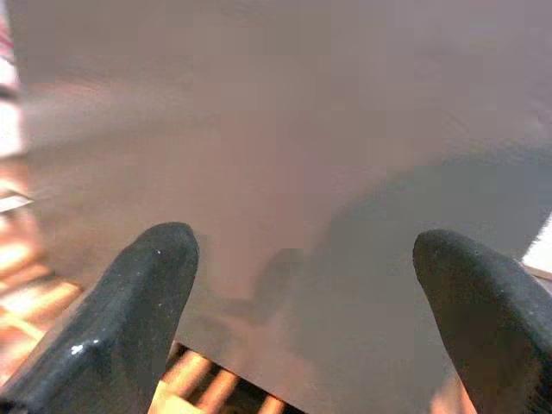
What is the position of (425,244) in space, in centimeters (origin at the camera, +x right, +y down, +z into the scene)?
(4.1, 1.0, 9.8)

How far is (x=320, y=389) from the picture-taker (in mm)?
251

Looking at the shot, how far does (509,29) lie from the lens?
132 mm

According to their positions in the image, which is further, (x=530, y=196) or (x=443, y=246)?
(x=530, y=196)

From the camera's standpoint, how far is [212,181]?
0.22 m

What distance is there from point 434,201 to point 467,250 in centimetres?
9.3

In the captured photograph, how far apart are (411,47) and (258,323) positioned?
0.653 ft

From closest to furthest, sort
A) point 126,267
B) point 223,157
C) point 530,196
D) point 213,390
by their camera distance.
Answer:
1. point 126,267
2. point 530,196
3. point 223,157
4. point 213,390

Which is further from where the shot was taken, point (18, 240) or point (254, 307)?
point (18, 240)

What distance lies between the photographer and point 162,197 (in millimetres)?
244

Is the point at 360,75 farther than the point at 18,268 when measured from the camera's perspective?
No

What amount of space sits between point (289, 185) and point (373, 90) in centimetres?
6.7

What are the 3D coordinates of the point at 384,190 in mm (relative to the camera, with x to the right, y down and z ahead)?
(53, -9, 176)

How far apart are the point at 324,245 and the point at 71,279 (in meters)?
0.28

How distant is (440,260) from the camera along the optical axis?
0.294 ft

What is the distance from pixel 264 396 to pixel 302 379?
0.05 metres

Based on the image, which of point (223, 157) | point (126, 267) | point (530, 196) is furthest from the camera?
point (223, 157)

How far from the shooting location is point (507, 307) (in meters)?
0.06

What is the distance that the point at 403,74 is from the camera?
15.4 centimetres

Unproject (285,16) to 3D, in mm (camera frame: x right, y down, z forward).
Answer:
(3, -91, 167)

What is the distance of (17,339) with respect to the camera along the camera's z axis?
308 mm

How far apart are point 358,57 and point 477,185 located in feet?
0.26

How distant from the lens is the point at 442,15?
139mm
